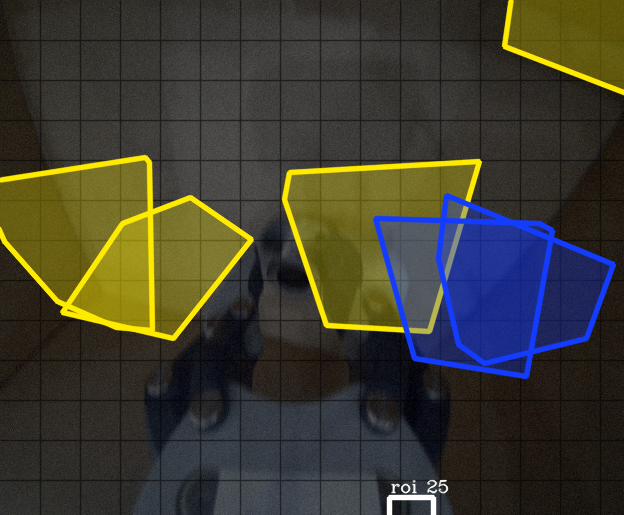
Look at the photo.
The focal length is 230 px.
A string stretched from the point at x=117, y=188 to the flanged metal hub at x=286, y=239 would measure 11 cm.
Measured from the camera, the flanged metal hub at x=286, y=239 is 12 cm away.
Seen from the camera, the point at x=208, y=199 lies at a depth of 13 cm.
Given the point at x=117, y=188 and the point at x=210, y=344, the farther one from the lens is the point at x=117, y=188.
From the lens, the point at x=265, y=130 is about 10 cm away.
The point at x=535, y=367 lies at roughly 9 cm from the camera.
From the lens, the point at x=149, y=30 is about 9 cm away.
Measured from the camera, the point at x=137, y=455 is 12 cm away.
